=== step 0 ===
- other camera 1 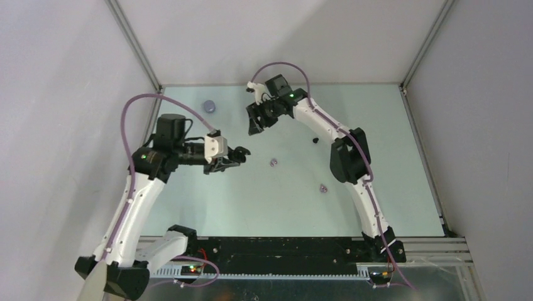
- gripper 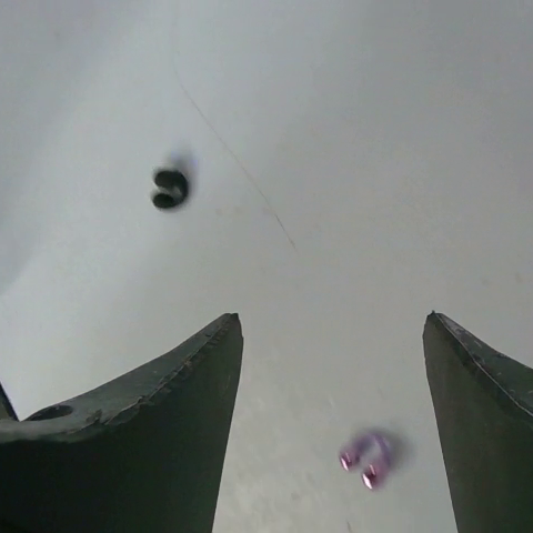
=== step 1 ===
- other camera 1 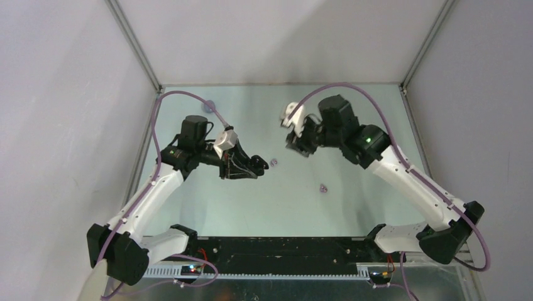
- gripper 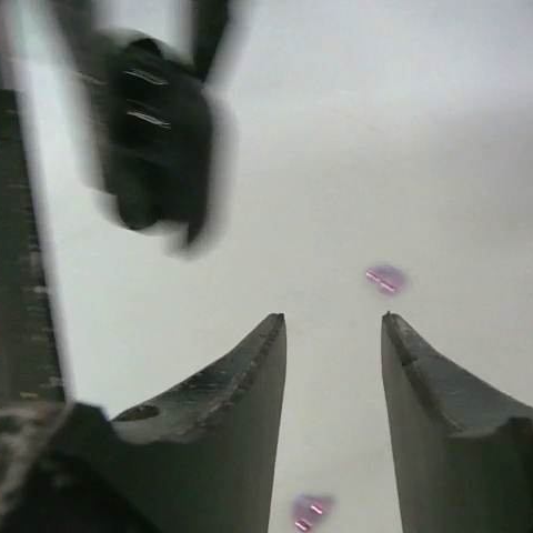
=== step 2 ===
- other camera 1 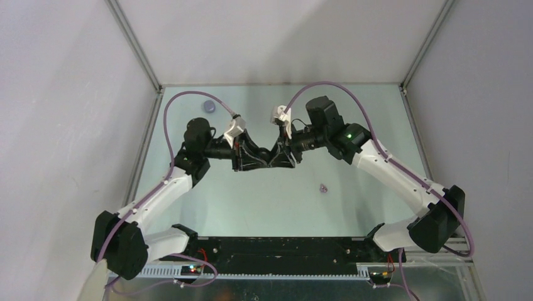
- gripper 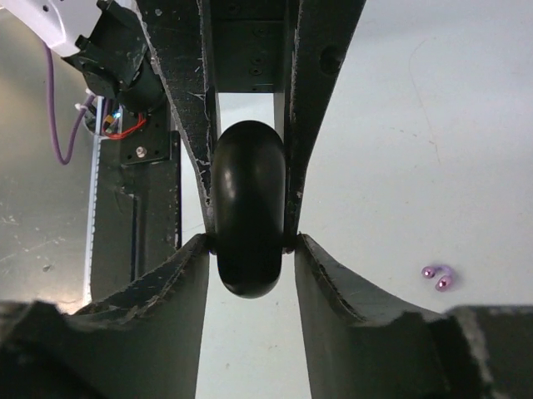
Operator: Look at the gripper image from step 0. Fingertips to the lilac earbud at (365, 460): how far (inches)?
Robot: 6.1 inches
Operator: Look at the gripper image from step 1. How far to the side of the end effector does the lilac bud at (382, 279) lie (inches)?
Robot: Right 1.8 inches
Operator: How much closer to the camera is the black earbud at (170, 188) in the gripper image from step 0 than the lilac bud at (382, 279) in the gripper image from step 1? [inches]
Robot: 6.2 inches
